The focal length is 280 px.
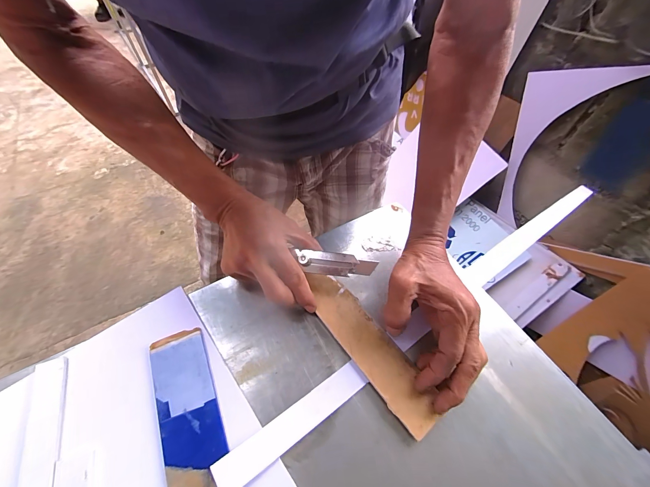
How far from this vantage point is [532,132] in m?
0.814

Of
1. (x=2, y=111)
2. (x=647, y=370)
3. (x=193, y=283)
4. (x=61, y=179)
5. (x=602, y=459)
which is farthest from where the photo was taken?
(x=2, y=111)

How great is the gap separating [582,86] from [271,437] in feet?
3.259

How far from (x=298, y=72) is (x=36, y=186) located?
6.180 ft

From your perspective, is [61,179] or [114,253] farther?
[61,179]

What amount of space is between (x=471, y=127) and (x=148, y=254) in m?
1.322

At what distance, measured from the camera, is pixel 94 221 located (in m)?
1.327

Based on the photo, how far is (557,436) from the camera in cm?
26.0

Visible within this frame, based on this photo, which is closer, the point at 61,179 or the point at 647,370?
the point at 647,370

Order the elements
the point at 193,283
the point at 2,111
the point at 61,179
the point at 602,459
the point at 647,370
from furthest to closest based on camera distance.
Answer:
the point at 2,111 > the point at 61,179 > the point at 193,283 > the point at 647,370 > the point at 602,459

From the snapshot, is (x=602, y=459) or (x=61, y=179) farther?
(x=61, y=179)

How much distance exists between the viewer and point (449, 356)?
249mm

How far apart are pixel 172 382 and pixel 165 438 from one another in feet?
0.146

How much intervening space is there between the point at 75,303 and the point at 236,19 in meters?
1.323

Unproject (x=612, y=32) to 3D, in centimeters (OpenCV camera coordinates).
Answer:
(62.3, -45.8, 60.9)

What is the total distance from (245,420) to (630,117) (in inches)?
39.04

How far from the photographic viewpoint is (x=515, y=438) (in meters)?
0.259

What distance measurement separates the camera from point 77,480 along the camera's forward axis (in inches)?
8.90

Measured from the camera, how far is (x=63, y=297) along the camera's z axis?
3.600ft

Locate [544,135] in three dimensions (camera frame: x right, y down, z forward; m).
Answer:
(0.638, -0.314, 0.815)

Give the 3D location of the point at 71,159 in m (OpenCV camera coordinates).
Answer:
(-1.394, -0.461, 1.546)

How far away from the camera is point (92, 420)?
254mm

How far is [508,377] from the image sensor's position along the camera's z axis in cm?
28.9
